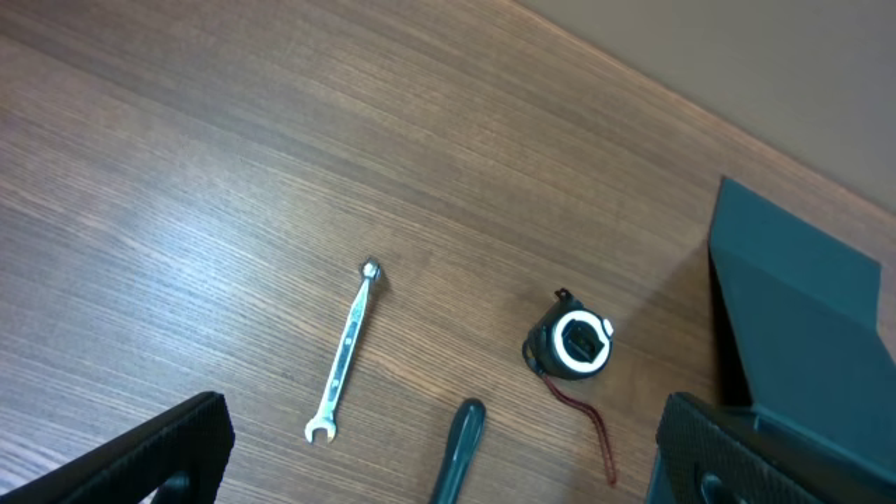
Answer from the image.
Question: Which direction and how far sideways to align the fingertips with the wrench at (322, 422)? No need to be exact.
Answer: Left by 8 centimetres

Question: Along the approach direction, how far must the gripper still advance to reach the wrench? No need to be exact.
Answer: About 15 centimetres

